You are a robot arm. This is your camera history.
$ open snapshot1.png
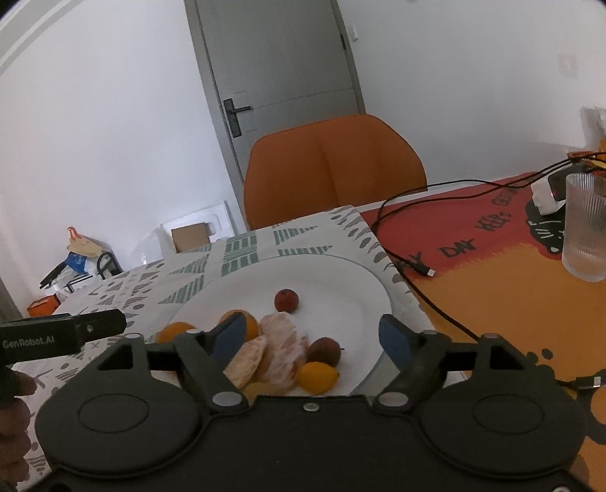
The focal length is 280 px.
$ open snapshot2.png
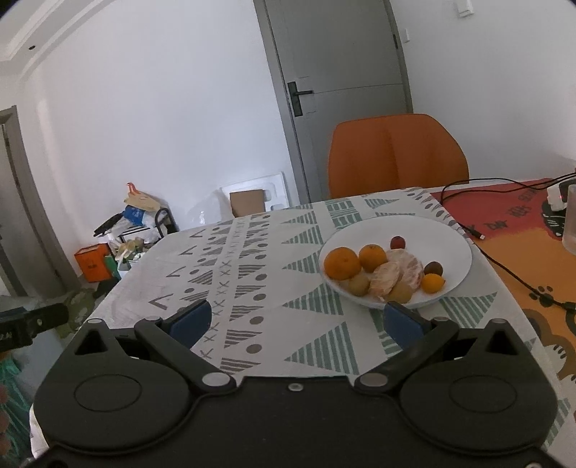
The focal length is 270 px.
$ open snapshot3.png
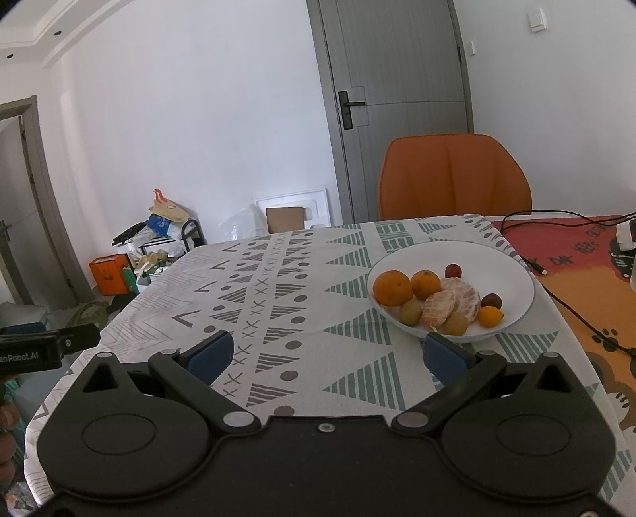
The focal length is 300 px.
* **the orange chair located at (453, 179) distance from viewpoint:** 812 mm
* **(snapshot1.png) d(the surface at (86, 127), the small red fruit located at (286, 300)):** 1941 mm
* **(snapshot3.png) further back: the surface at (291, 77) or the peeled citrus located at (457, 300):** The surface at (291, 77)
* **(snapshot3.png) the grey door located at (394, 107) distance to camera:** 1532 mm
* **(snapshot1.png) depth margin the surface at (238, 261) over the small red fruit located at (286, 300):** 134 mm
